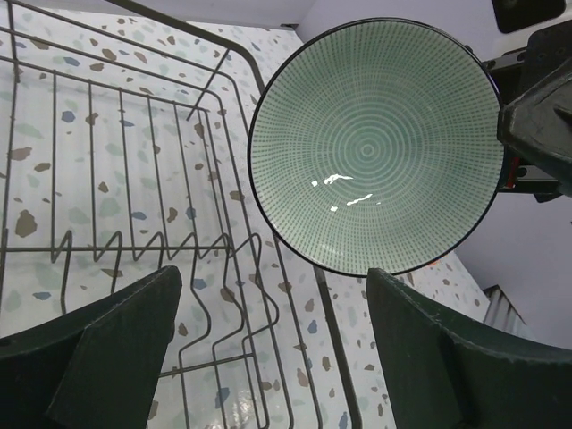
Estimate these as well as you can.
Q: How far do I shift left or right to line up with the dish rack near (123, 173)? No need to be exact.
A: Left 17 cm.
Q: how far in front of the tool tip is the dish rack, along the approach
No need to be exact.
A: 19 cm.
